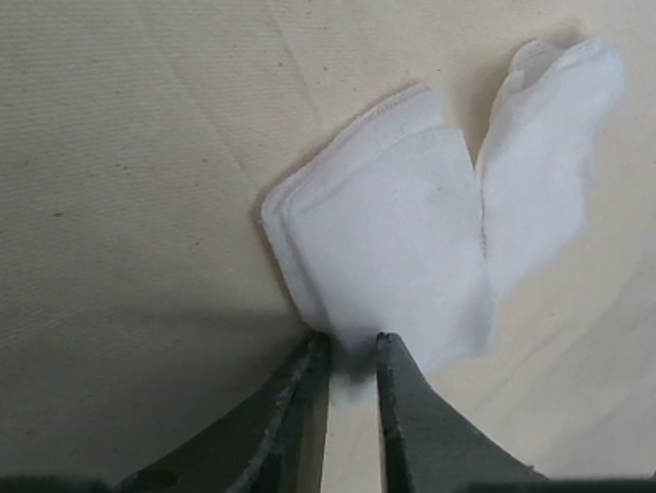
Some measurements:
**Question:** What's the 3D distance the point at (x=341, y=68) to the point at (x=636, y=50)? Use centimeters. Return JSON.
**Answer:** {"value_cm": 12.1}

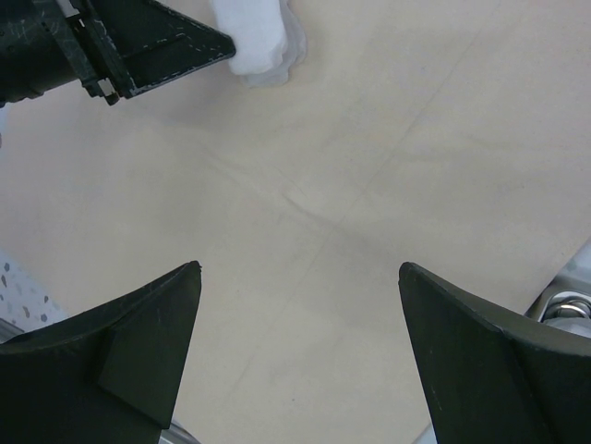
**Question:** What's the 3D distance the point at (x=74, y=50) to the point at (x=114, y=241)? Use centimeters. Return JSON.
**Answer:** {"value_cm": 26.1}

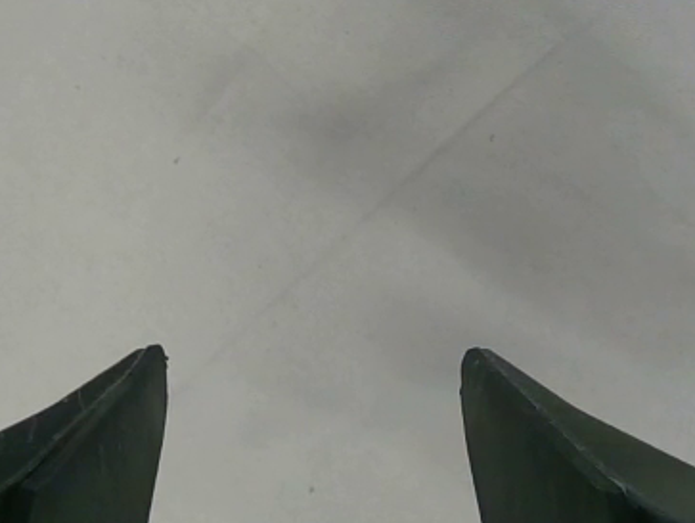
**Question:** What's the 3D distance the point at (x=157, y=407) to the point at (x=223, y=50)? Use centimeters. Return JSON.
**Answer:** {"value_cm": 10.0}

